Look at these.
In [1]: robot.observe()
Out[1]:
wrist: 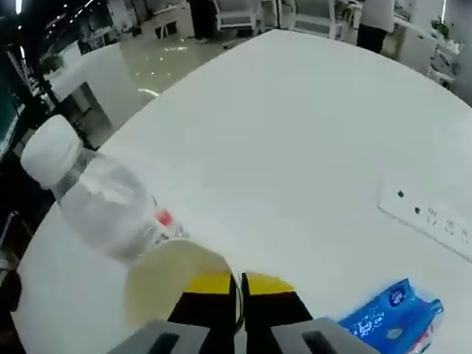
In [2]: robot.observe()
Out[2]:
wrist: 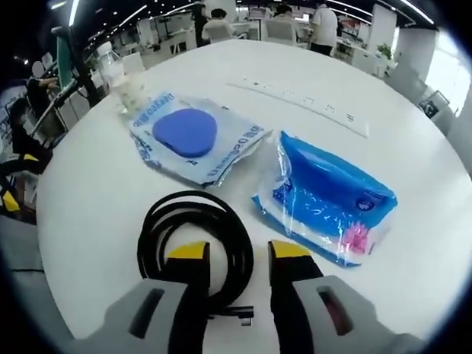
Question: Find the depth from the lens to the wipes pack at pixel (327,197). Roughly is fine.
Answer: 5 in

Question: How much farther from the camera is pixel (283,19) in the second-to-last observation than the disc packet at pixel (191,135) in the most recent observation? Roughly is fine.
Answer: 88 in

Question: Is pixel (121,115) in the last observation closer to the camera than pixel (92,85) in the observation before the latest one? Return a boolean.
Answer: true

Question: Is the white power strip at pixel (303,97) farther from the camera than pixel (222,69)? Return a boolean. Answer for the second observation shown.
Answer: false

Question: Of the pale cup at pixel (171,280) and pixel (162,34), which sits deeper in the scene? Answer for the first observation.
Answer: pixel (162,34)

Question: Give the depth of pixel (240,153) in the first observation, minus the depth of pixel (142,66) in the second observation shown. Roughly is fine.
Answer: -43 in

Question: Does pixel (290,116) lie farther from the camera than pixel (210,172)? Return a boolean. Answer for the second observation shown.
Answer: true

